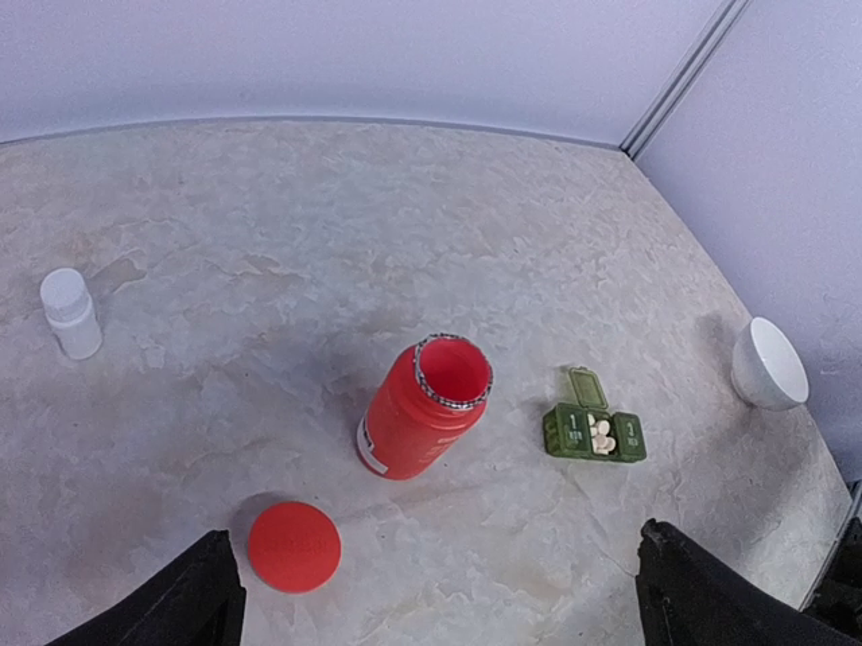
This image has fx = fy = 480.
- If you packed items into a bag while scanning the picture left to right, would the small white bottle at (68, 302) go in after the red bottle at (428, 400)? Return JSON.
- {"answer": "no"}
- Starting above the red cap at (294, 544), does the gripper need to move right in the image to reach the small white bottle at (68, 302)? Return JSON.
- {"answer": "no"}
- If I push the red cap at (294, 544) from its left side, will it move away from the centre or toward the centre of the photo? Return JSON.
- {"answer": "toward the centre"}
